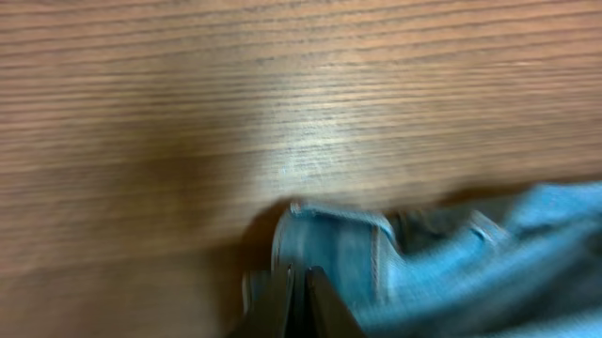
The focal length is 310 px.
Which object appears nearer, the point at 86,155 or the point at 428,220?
the point at 86,155

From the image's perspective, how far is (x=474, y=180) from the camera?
16.5 cm

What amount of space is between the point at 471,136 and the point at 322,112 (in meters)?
0.084

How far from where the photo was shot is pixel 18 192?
12.7cm

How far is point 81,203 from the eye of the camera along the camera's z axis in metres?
0.131

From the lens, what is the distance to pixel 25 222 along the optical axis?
12.8 centimetres

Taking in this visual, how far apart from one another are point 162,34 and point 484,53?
6.45 inches

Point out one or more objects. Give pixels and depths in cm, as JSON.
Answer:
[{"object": "jeans", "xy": [451, 263], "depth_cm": 14.7}]

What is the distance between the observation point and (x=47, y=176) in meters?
0.129

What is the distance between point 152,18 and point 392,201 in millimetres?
142

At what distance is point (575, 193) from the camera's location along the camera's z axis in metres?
0.165

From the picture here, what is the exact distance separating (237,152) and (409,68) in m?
0.097

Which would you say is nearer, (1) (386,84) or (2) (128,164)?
(2) (128,164)

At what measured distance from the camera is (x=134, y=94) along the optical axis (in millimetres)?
134

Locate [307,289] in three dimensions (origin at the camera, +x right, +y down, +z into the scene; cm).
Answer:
(0.1, 3.2, 8.2)

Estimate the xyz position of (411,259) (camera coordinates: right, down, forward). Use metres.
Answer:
(0.052, 0.042, 0.144)

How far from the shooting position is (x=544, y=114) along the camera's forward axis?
17.2cm
